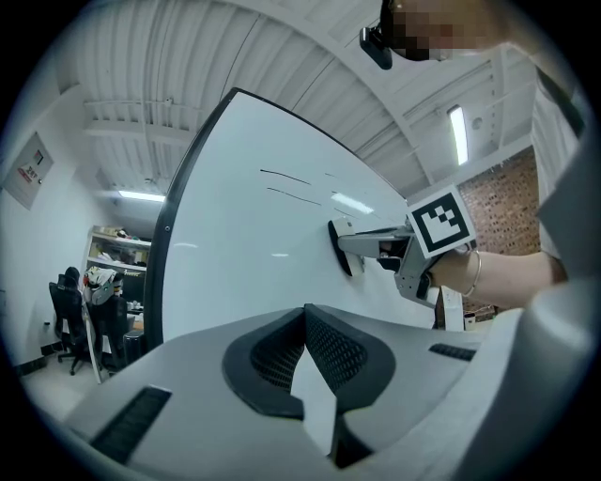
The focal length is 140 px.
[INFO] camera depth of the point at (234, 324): 7.4 cm.
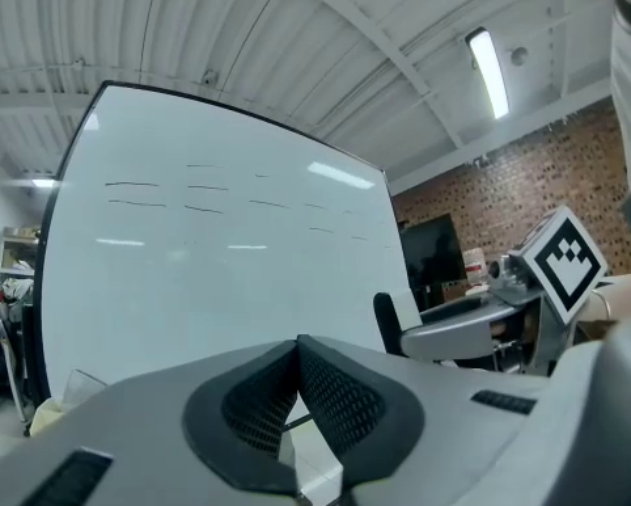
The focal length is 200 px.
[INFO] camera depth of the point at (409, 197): 280.3 cm.
